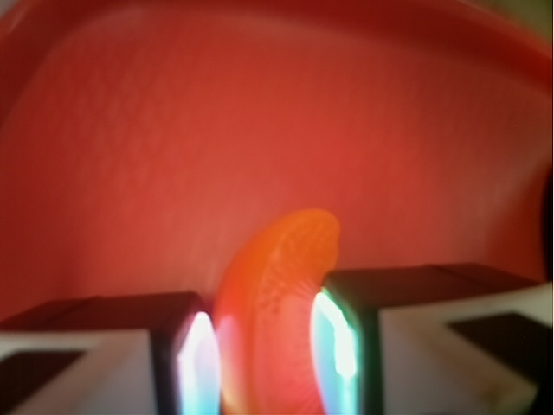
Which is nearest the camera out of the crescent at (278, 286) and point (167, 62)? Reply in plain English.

the crescent at (278, 286)

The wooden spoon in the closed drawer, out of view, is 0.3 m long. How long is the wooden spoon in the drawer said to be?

0.3 m long

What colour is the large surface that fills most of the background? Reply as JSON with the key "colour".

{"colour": "red"}

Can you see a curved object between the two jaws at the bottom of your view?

Yes, a curved object is visible between the two jaws.

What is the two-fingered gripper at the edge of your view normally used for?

It is normally used for grasping and holding things.

